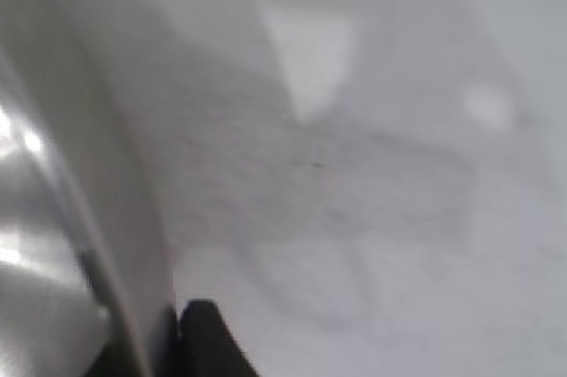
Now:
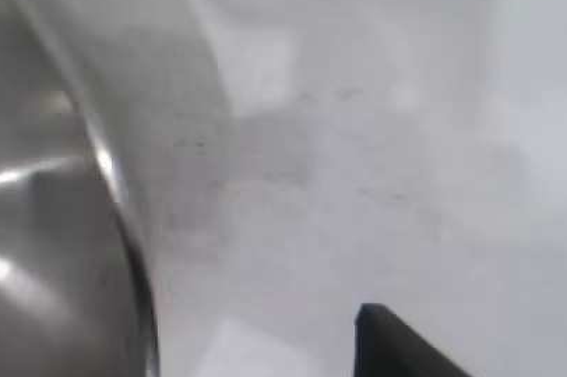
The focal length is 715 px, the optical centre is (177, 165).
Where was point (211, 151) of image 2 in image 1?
[332, 175]
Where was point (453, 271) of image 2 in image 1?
out of view
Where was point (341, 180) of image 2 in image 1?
[505, 231]
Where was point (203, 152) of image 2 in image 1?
[321, 176]
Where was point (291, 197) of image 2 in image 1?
[432, 244]
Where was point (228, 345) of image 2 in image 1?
out of view
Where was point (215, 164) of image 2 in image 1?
[336, 191]
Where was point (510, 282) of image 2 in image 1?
out of view
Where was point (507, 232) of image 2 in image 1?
out of view
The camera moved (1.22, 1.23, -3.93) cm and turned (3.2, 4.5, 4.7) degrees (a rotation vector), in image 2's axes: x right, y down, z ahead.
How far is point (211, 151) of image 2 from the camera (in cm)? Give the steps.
Same point in image 1: (332, 175)
Lens distortion: small
Corrected for the turn = (332, 175) rotated by (-3.2, -4.5, -4.7) degrees = (276, 204)
Shift in x = 276 - 211 = 65 px
Pixels from centre = 276 - 177 = 99 px
Depth = (focal length * move right - pixels from centre * move ahead) / shift = (715 * 1.22 - 99 * (-3.93)) / 65 = (872.3 - (-389.07)) / 65 = 1261.37 / 65 = 19.4 cm
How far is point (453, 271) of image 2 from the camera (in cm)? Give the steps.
Same point in image 1: out of view, so can't triangulate
Depth by eye ≈ 18.4 cm
